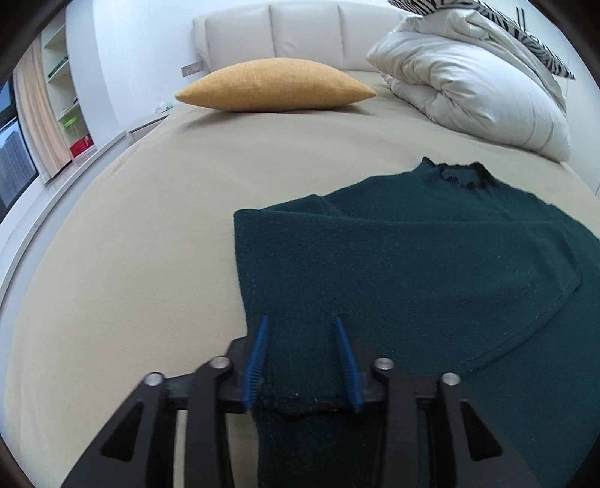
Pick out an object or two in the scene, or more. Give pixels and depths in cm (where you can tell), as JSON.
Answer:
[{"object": "mustard-yellow cushion", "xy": [273, 86], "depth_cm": 34.9}, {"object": "beige bed sheet", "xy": [131, 244], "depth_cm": 17.8}, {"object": "heaped white duvet", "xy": [476, 89]}, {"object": "cream padded headboard", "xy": [303, 33]}, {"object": "dark green knitted sweater", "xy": [412, 262], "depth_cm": 13.9}]

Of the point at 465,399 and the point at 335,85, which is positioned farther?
the point at 335,85

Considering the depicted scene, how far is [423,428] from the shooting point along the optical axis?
74mm

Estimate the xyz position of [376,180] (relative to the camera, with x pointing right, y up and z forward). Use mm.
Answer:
(72, 76, 202)

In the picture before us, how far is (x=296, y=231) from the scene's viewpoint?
158 millimetres

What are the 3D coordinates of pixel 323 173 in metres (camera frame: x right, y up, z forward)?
(0.023, 0.089, 0.223)

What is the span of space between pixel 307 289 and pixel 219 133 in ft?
1.17

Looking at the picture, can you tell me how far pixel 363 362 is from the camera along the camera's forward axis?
0.08 m

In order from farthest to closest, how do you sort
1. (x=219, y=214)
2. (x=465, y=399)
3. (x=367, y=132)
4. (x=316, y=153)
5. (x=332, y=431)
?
(x=367, y=132), (x=316, y=153), (x=219, y=214), (x=332, y=431), (x=465, y=399)

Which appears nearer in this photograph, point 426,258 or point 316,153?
point 426,258

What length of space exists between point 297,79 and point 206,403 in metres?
0.48

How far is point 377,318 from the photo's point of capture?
0.12m

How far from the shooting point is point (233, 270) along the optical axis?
150 mm

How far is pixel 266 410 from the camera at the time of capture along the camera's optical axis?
0.294 ft

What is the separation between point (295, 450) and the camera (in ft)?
0.25

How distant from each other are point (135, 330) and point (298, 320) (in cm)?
11.2

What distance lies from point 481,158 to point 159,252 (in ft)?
1.46

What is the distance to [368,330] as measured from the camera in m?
0.11
